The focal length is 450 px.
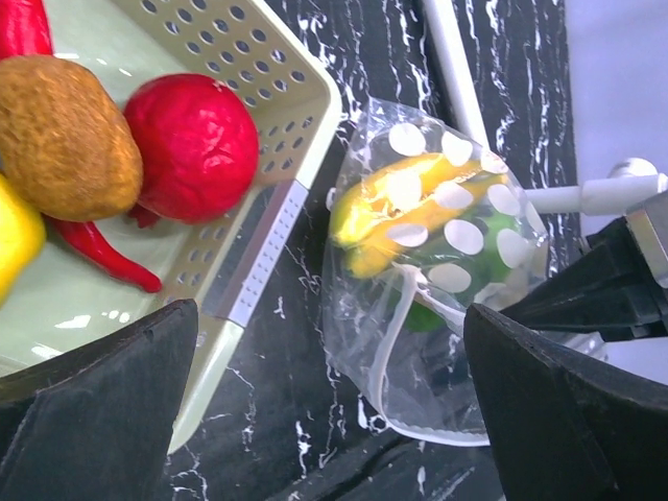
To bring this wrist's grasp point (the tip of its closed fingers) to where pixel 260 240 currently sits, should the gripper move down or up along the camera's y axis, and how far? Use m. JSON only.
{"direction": "up", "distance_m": 0.024}

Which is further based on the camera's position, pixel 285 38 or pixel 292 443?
pixel 292 443

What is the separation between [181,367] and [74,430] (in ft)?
0.182

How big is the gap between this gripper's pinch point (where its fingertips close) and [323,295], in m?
0.201

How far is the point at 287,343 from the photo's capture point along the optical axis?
33.0cm

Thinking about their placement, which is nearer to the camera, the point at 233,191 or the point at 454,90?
the point at 233,191

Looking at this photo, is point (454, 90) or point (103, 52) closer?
point (103, 52)

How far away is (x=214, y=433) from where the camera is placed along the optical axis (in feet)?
0.950

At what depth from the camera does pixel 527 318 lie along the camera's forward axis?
0.318 m

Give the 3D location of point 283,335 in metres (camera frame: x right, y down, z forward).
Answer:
(-0.037, 0.062, 0.328)

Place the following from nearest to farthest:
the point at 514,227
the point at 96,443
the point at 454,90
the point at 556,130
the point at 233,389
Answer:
the point at 96,443, the point at 233,389, the point at 514,227, the point at 454,90, the point at 556,130

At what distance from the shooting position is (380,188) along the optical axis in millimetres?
323

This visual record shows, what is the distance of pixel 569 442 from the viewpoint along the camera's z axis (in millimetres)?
81

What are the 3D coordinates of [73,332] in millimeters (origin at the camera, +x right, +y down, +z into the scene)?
(-137, 43, 236)

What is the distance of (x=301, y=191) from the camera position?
236mm

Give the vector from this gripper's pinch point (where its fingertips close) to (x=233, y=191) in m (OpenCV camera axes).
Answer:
(-0.048, -0.049, 0.077)

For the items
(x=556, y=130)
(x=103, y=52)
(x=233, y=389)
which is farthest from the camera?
(x=556, y=130)

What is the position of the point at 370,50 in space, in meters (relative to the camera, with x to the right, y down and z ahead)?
(0.032, -0.175, 0.395)

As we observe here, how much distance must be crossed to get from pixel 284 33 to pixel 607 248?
0.217m

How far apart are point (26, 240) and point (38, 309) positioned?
0.063m

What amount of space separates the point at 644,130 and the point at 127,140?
30.31 inches

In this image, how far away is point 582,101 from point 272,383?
703 mm

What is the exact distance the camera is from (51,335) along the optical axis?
0.229 m

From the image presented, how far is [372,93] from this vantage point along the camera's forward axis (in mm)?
396

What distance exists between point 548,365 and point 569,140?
712 mm

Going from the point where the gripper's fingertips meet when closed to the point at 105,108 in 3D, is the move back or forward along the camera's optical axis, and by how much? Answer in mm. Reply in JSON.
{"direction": "forward", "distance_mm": 33}

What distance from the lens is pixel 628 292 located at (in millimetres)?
251
